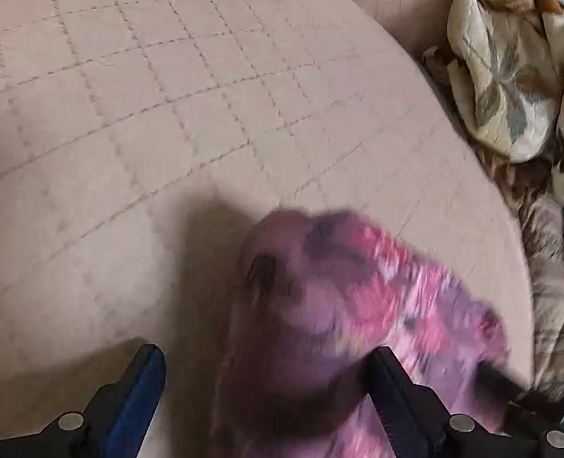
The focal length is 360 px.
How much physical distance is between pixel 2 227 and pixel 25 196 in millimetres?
15

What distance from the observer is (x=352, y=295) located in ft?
0.341

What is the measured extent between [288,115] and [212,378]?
15.2 centimetres

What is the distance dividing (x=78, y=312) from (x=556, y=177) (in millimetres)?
595

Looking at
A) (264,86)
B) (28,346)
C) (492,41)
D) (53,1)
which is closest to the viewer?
(28,346)

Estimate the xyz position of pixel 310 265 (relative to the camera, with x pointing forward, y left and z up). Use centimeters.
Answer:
(10.3, -0.8, -1.1)

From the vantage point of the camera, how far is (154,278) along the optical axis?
12.7 cm

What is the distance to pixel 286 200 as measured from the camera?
0.183m

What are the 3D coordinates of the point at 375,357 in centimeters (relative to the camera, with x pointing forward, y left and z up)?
(10.1, -2.9, -3.9)

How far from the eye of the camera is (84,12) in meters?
0.132

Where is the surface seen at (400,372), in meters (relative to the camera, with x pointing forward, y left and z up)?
(0.093, -0.035, -0.041)

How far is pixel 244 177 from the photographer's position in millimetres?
170

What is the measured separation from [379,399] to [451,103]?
506mm

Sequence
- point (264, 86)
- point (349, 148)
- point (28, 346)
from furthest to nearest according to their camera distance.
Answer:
point (349, 148) > point (264, 86) > point (28, 346)

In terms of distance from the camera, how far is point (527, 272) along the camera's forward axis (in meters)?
0.519

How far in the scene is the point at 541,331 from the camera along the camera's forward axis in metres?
0.468

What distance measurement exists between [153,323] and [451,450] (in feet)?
0.349

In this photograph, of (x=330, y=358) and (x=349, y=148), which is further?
(x=349, y=148)

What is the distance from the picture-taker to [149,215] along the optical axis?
5.26 inches

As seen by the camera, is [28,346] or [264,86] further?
[264,86]

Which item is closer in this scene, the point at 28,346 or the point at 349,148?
the point at 28,346

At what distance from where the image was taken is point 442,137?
1.303 ft

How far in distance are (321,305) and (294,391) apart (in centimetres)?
2.6
